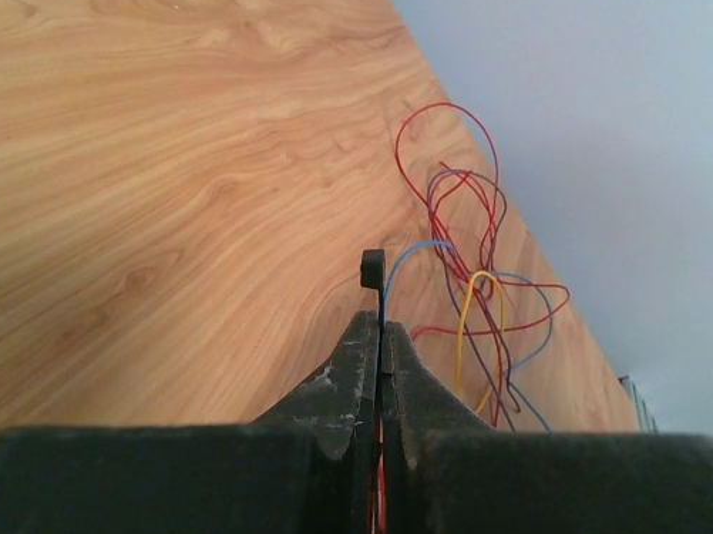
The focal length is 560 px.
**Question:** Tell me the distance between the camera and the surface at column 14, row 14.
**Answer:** 17.4 cm, roughly.

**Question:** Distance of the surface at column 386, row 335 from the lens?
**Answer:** That's 12.8 cm.

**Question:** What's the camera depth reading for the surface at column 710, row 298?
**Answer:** The camera is 64.4 cm from the surface at column 710, row 298.

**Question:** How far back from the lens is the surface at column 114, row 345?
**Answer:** Close to 15.3 cm.

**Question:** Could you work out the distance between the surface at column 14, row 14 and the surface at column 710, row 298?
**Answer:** They're about 71.9 cm apart.

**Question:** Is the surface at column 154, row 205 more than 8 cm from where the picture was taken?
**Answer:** Yes.

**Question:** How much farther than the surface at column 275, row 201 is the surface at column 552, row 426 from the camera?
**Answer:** 15.9 cm behind.

